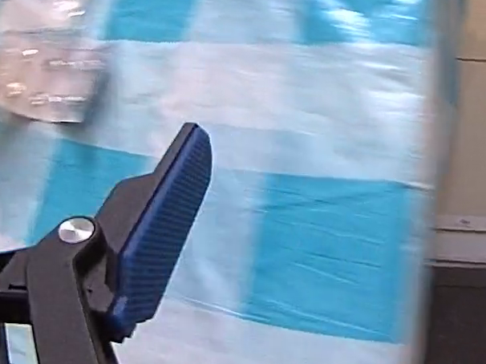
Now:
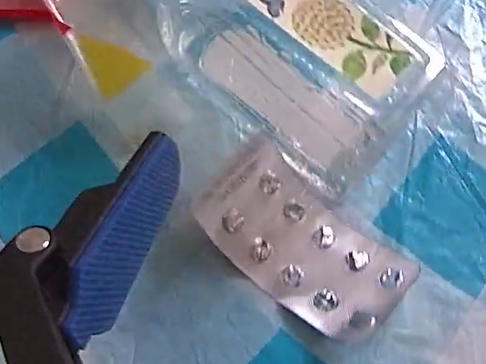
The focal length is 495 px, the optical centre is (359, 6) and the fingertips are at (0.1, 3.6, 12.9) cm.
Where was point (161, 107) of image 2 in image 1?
out of view
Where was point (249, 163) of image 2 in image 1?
[9, 53]
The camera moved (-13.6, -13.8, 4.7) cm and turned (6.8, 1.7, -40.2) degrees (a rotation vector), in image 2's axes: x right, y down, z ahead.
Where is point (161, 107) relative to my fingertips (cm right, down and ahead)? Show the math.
Same point in image 1: out of view, so can't triangulate
Estimated depth ≈ 18.7 cm
Right of the camera ≈ -8.0 cm
Down from the camera ≈ 4.1 cm
From the fingertips = (right, down, depth) - fingertips = (-8.0, 4.1, 18.7) - (0.1, 3.6, 12.9) = (-8.1, 0.5, 5.8) cm
Between the fingers? no
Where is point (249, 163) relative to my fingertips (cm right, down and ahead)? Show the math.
Same point in image 1: (9, 53)
Lens distortion: too large to triangulate
Estimated depth ≈ 17.0 cm
Right of the camera ≈ -4.0 cm
Down from the camera ≈ 5.7 cm
From the fingertips = (right, down, depth) - fingertips = (-4.0, 5.7, 17.0) - (0.1, 3.6, 12.9) = (-4.1, 2.1, 4.1) cm
Between the fingers? no
